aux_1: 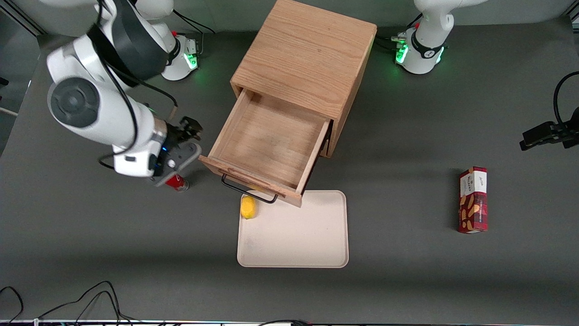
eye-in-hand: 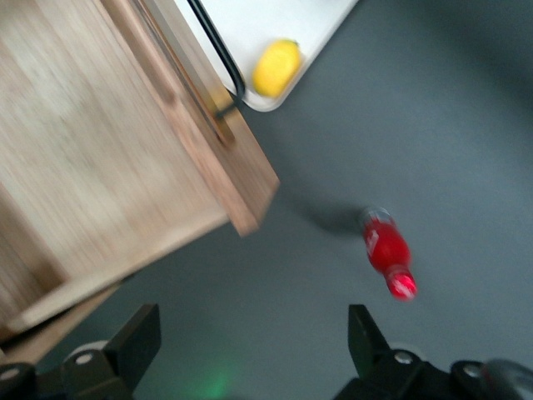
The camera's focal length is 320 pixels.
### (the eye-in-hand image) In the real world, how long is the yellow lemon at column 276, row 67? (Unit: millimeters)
81

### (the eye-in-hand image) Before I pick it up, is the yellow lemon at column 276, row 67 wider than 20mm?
yes

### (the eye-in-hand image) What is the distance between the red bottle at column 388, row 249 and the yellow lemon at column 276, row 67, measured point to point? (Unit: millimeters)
275

